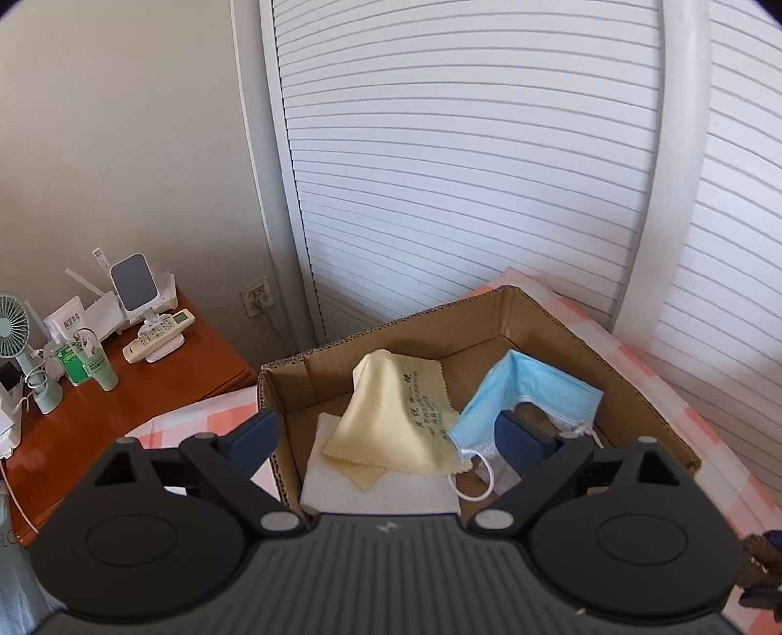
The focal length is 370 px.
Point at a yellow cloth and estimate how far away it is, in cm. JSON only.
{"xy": [397, 417], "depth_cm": 26.8}
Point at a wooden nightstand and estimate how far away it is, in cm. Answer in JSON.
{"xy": [88, 431], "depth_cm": 37.6}
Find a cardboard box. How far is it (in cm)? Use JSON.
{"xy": [468, 333], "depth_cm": 35.8}
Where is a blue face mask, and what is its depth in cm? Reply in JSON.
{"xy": [517, 378], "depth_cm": 28.8}
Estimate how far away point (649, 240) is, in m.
0.309
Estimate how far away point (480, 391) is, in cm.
26.4
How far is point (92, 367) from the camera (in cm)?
40.2
